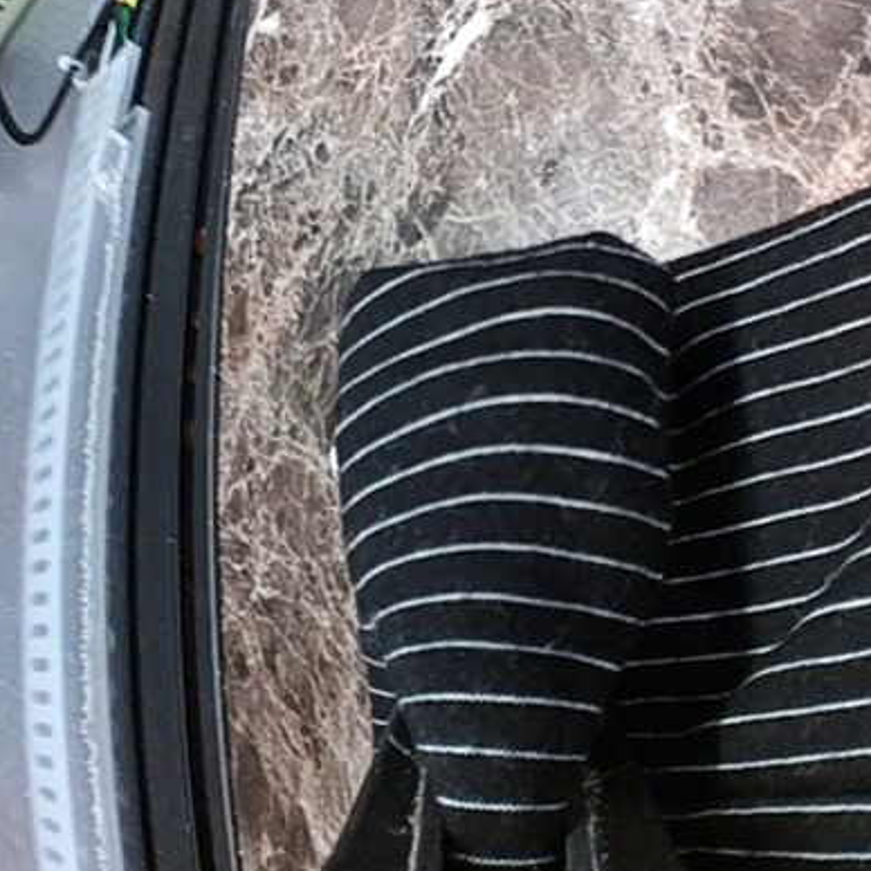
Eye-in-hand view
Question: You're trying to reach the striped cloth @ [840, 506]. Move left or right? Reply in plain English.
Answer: Right!

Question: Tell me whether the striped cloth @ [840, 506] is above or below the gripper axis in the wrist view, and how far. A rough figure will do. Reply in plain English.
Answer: Around 4 centimetres up, I think.

